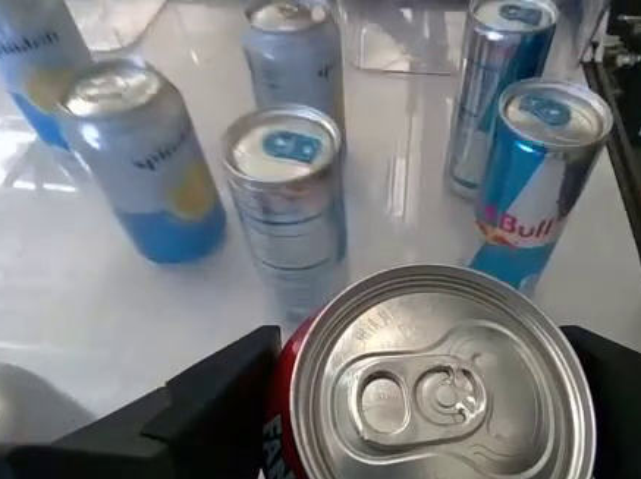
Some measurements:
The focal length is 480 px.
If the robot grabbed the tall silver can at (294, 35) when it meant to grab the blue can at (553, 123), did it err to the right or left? left
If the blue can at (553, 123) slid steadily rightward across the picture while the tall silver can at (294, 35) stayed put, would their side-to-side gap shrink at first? no
